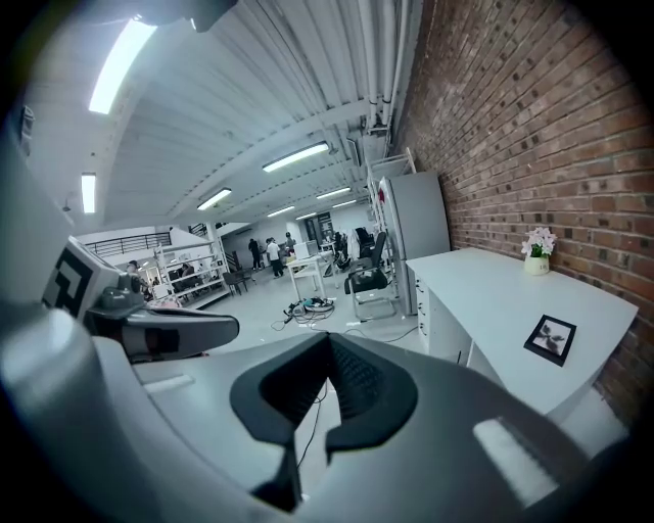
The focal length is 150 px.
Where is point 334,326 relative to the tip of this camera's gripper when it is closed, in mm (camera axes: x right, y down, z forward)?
(73, 771, 1633)

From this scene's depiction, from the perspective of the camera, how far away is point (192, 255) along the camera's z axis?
3.831 metres

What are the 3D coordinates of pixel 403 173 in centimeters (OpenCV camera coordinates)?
(119.1, -135.8, 215.8)

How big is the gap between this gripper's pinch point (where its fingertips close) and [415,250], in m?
1.551

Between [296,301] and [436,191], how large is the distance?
2641mm

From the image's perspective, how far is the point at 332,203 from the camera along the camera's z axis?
4411 millimetres

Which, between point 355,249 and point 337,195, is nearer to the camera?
point 355,249

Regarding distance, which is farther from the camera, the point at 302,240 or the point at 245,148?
the point at 302,240

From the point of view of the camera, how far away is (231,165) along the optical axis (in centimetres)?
244.4

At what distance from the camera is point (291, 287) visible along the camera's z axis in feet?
11.809

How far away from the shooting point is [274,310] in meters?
2.587

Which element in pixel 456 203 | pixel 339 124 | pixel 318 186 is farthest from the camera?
pixel 318 186

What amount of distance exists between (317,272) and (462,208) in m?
1.988

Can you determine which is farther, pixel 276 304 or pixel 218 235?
pixel 218 235

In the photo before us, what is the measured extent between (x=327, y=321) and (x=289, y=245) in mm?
2826

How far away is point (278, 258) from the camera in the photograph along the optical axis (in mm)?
4329

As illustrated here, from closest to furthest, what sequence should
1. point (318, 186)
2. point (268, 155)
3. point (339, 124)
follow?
1. point (339, 124)
2. point (268, 155)
3. point (318, 186)

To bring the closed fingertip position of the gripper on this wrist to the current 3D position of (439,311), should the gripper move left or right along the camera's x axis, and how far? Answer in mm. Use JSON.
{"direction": "right", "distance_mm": 701}

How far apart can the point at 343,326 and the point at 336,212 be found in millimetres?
3470

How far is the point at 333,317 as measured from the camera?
6.415 ft

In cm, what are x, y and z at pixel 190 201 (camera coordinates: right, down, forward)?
(-356.5, -143.3, 303.7)

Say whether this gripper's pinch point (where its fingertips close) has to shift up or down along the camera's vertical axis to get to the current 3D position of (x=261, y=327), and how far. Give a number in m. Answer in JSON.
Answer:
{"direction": "down", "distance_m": 1.001}

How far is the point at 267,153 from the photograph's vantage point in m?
2.461

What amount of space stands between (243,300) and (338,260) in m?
2.713

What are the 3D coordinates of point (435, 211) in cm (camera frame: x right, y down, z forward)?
(103.8, -44.2, 129.1)

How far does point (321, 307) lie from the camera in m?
2.204

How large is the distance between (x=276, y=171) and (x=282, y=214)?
1.459 meters
